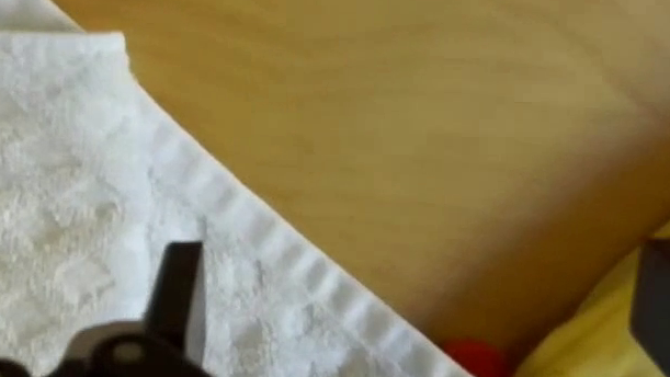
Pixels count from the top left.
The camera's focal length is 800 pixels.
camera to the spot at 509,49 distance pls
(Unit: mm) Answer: Measured from the camera, the spot at 509,49 is 241 mm away.
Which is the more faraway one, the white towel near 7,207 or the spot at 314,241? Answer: For the white towel near 7,207 versus the spot at 314,241, the deeper object is the spot at 314,241.
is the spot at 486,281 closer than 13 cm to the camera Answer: no
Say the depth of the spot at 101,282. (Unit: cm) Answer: The spot at 101,282 lies at roughly 21.2 cm from the camera.
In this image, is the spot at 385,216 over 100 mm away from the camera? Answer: yes
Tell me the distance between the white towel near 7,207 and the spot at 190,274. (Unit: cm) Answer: Measured in 3D, the distance from the white towel near 7,207 to the spot at 190,274 is 9.0 cm.
